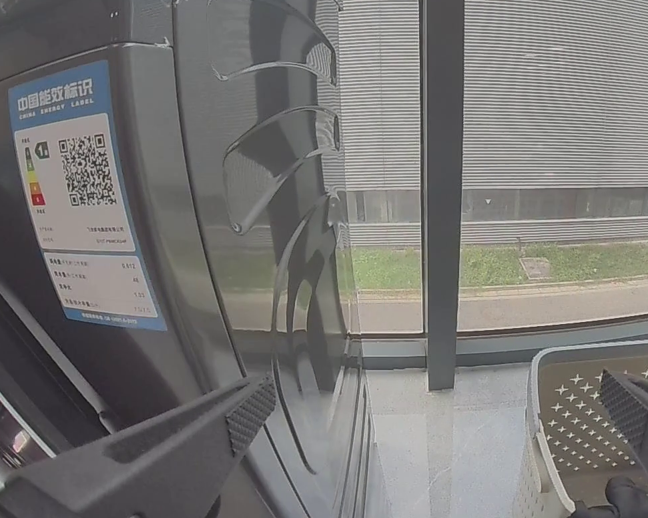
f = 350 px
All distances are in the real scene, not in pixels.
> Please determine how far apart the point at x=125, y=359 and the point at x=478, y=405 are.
approximately 79.1cm
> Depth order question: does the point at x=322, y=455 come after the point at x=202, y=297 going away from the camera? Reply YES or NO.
YES
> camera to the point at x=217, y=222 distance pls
approximately 17.4cm
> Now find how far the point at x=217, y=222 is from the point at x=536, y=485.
approximately 42.6cm
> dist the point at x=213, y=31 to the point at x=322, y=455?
approximately 36.2cm
